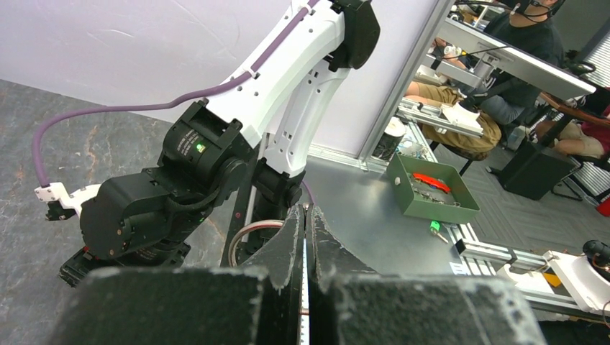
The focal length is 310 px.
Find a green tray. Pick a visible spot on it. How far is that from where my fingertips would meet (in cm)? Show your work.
Where the fingertips would meet: pixel (306, 212), depth ~ 14.9 cm
Green tray: pixel (420, 208), depth ~ 76.5 cm
Forward = object depth - fingertip depth = 76.5 - 14.9 = 61.6 cm
Right of the fingertips ~ 27.4 cm
Down from the fingertips ~ 6.7 cm
Straight-line distance = sqrt(forward**2 + right**2 + down**2) = sqrt(61.6**2 + 27.4**2 + 6.7**2) = 67.8 cm
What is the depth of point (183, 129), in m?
0.308
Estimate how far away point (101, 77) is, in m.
0.750
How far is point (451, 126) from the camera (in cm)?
133.0
